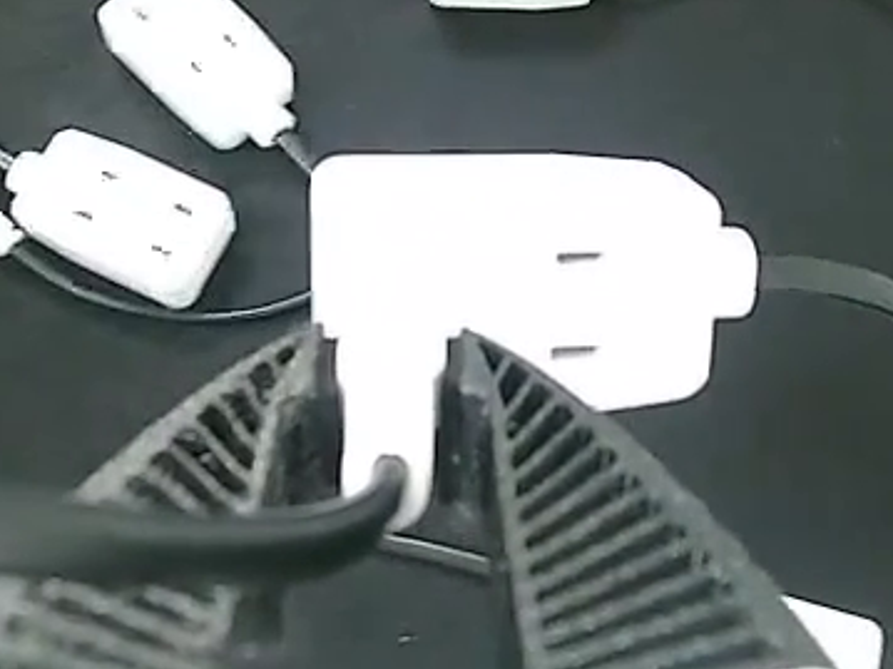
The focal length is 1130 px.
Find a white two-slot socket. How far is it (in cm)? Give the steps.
Location: (113, 210)
Endpoints: (14, 165), (217, 259)
Span in pixels = √((217 - 14)² + (259 - 165)²) = 224 px
Physical span ≈ 5.5 cm
Depth = focal length · physical span / span in pixels = 1130 · 5.5 / 224 = 27.7 cm
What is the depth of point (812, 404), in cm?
30.2
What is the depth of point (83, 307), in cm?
29.0
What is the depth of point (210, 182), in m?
0.303
